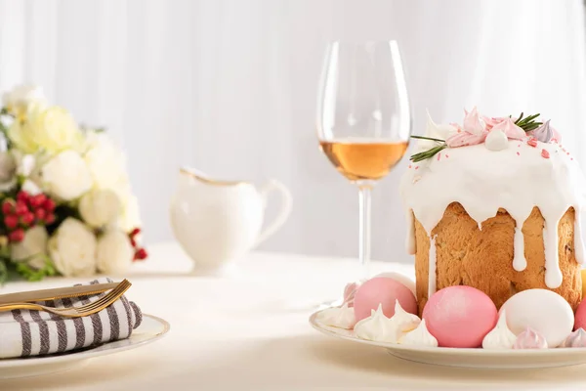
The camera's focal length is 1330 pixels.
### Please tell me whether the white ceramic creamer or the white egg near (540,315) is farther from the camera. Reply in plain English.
The white ceramic creamer is further away.

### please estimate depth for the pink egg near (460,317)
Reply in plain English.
It's about 89.6 cm away.

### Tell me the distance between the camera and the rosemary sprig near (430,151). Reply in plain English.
Somewhere near 98.6 cm.

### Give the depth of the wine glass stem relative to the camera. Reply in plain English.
118.2 cm.

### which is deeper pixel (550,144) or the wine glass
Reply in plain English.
It's the wine glass.

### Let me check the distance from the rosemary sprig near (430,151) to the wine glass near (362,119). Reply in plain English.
That's roughly 21.0 cm.

